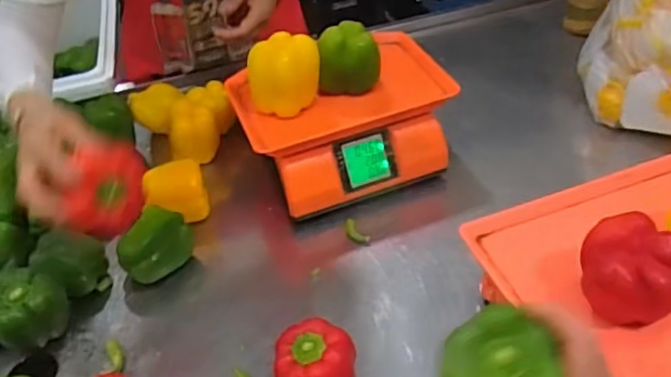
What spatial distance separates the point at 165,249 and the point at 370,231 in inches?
10.56

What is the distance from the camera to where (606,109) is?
0.893m

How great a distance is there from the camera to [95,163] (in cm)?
59.2

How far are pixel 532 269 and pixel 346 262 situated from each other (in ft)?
0.810

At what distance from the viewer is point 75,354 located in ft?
2.247

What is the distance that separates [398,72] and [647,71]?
0.345 metres

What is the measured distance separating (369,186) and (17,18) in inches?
20.01

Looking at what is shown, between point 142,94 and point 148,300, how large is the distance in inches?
13.88

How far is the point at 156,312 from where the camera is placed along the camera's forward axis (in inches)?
28.57

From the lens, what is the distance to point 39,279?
685mm

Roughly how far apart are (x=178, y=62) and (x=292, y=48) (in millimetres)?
372

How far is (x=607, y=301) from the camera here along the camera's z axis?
0.500 metres

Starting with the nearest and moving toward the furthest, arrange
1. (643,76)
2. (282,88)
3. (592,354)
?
1. (592,354)
2. (282,88)
3. (643,76)

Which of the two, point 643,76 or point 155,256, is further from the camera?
point 643,76

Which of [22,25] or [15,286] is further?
[22,25]

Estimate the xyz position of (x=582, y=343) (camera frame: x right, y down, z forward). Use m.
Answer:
(0.150, 0.094, 0.365)

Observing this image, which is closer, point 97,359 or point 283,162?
point 97,359

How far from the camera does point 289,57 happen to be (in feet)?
2.425

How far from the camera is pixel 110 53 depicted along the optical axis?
1130 mm

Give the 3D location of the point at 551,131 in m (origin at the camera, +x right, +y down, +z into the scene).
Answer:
(0.348, -0.092, 0.968)

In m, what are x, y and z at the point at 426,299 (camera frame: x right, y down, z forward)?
(0.106, 0.130, 0.705)

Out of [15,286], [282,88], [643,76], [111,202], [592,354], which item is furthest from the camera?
[643,76]

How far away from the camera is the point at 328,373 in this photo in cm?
56.5
